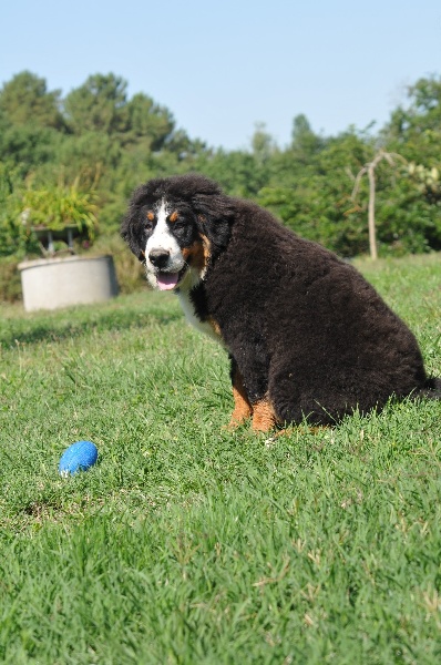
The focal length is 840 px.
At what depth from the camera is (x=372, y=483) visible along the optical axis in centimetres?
355

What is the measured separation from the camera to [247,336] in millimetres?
4938

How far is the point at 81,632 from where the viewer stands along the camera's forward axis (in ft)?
8.72

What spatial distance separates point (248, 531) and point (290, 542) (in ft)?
0.78

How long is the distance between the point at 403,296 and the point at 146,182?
15.8 ft

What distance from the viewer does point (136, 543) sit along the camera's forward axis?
3295 mm

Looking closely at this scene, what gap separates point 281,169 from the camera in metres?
54.8

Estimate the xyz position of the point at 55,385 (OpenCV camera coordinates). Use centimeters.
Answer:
(-141, 45, 720)

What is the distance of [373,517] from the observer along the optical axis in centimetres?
316

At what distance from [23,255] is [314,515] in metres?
20.4

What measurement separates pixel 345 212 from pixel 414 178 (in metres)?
2.06

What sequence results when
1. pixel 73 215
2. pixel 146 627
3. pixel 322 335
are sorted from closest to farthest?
pixel 146 627
pixel 322 335
pixel 73 215

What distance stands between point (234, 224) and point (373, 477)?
1.96m

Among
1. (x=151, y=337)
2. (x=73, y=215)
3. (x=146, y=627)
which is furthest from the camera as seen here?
(x=73, y=215)

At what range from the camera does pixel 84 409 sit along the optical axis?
20.6ft

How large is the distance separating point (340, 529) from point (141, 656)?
0.95m

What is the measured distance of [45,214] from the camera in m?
21.1

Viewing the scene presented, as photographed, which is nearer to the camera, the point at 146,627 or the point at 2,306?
the point at 146,627

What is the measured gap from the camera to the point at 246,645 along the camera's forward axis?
2434 mm

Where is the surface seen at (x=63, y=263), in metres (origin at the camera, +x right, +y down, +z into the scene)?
(-3.54, -1.57, 18.92)

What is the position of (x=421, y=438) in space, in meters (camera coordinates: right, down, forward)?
(1.00, 0.53, 4.18)

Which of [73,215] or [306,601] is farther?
[73,215]

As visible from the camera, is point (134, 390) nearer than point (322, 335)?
No
